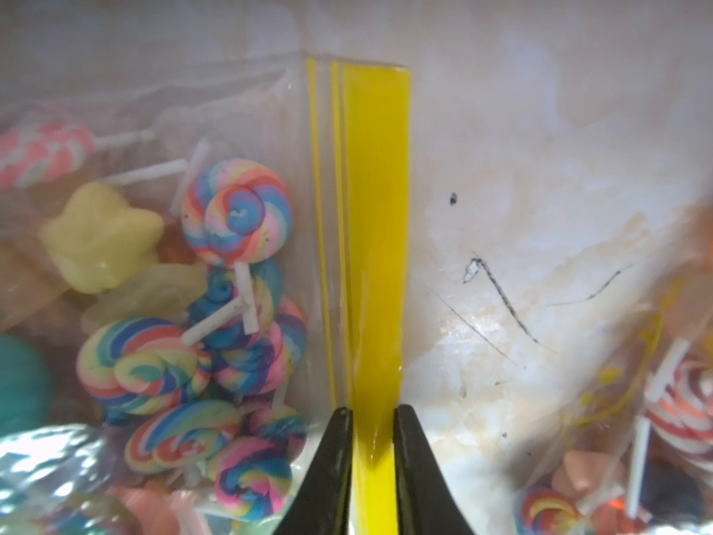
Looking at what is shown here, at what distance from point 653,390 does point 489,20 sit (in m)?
0.107

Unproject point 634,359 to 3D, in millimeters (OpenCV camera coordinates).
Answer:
(91, 28, 95)

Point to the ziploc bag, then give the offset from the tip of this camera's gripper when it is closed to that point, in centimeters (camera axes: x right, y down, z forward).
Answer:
(137, 278), offset (-5.7, -4.5, -2.2)

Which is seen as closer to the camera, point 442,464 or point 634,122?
point 634,122

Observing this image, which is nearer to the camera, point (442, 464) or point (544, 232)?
point (544, 232)

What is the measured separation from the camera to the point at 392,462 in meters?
0.094

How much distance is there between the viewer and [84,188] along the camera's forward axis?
7.3cm

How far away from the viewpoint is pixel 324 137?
7.7 centimetres

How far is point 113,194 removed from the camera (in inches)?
2.95

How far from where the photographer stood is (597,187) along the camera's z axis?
81 mm

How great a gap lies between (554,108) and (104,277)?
118mm

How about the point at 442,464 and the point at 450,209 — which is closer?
the point at 450,209

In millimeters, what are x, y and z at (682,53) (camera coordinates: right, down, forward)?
(83, -51, 71)

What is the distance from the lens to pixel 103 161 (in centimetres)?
7.9

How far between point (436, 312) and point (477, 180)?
38mm

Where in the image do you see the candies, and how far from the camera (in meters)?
(235, 218), 0.075 meters

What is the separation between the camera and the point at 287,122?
0.252 feet

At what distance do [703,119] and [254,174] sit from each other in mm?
120

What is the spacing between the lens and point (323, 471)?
70 mm
